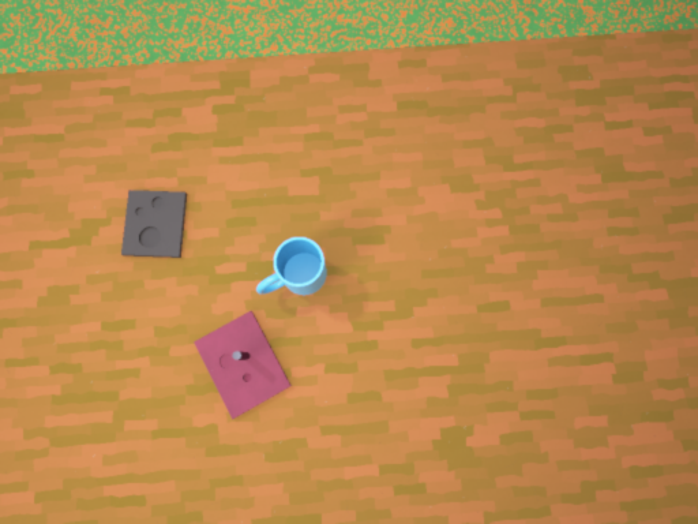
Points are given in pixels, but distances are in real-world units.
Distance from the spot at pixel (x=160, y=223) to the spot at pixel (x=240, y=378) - 0.260 m
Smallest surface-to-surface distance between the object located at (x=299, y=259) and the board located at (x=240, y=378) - 0.038 m
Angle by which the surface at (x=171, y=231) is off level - 0 deg
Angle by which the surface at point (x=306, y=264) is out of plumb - 90 deg
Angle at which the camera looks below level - 79 deg
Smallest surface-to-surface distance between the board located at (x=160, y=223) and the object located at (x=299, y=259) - 0.139 m
